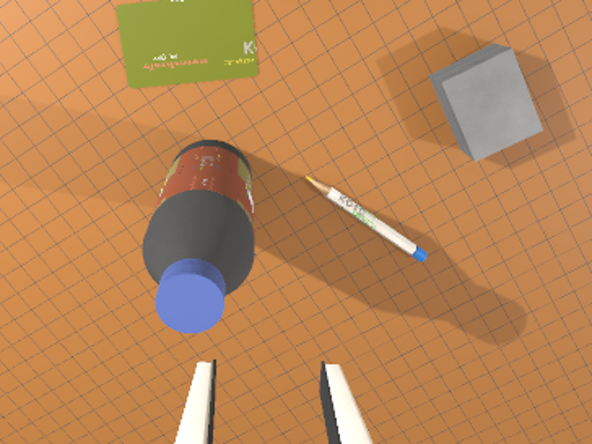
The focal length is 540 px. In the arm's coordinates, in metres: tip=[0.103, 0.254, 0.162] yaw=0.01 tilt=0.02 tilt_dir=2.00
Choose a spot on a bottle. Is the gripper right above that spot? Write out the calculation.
Bottle: pixel (200, 235)
Going straight down, the gripper lands at: (254, 144)
Offset right in the picture ≈ -0.027 m
Offset up in the picture ≈ -0.007 m
Picture right, in the arm's axes = (cos(yaw), sin(yaw)) = (cos(0.01), sin(0.01)) = (1.000, 0.010)
Picture up, in the arm's axes = (-sin(yaw), cos(yaw)) = (-0.010, 1.000)
Move = offset right × picture right + offset up × picture up = -0.027 × (1.000, 0.010) + (-0.007) × (-0.010, 1.000) = (-0.027, -0.007) m
Target = tip + move = (0.103, 0.254) + (-0.027, -0.007) = (0.076, 0.247) m
Length of the move = √((-0.027)² + (-0.007)²) = 0.028 m
Lined up (within 0.02 m)? 0.028 ≥ 0.02, so no
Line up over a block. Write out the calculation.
Block: pixel (487, 101)
Going straight down, the gripper lands at: (254, 144)
Offset right in the picture ≈ 0.142 m
Offset up in the picture ≈ 0.039 m
Picture right, in the arm's axes = (cos(yaw), sin(yaw)) = (cos(0.01), sin(0.01)) = (1.000, 0.010)
Picture up, in the arm's axes = (-sin(yaw), cos(yaw)) = (-0.010, 1.000)
Move = offset right × picture right + offset up × picture up = 0.142 × (1.000, 0.010) + 0.039 × (-0.010, 1.000) = (0.142, 0.040) m
Target = tip + move = (0.103, 0.254) + (0.142, 0.040) = (0.245, 0.294) m
Length of the move = √(0.142² + 0.040²) = 0.148 m
Lined up before the move (within 0.02 m)? 0.148 ≥ 0.02, so no
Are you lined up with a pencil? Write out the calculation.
Pencil: pixel (371, 220)
Going straight down, the gripper lands at: (254, 144)
Offset right in the picture ≈ 0.082 m
Offset up in the picture ≈ -0.051 m
Picture right, in the arm's axes = (cos(yaw), sin(yaw)) = (cos(0.01), sin(0.01)) = (1.000, 0.010)
Picture up, in the arm's axes = (-sin(yaw), cos(yaw)) = (-0.010, 1.000)
Move = offset right × picture right + offset up × picture up = 0.082 × (1.000, 0.010) + (-0.051) × (-0.010, 1.000) = (0.083, -0.050) m
Target = tip + move = (0.103, 0.254) + (0.083, -0.050) = (0.186, 0.204) m
Length of the move = √(0.083² + (-0.050)²) = 0.097 m
Lined up (within 0.02 m)? 0.097 ≥ 0.02, so no
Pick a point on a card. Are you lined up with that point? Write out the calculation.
Card: pixel (187, 39)
Going straight down, the gripper lands at: (254, 144)
Offset right in the picture ≈ -0.044 m
Offset up in the picture ≈ 0.070 m
Picture right, in the arm's axes = (cos(yaw), sin(yaw)) = (cos(0.01), sin(0.01)) = (1.000, 0.010)
Picture up, in the arm's axes = (-sin(yaw), cos(yaw)) = (-0.010, 1.000)
Move = offset right × picture right + offset up × picture up = -0.044 × (1.000, 0.010) + 0.070 × (-0.010, 1.000) = (-0.045, 0.070) m
Target = tip + move = (0.103, 0.254) + (-0.045, 0.070) = (0.058, 0.324) m
Length of the move = √((-0.045)² + 0.070²) = 0.083 m
Lined up (within 0.02 m)? 0.083 ≥ 0.02, so no
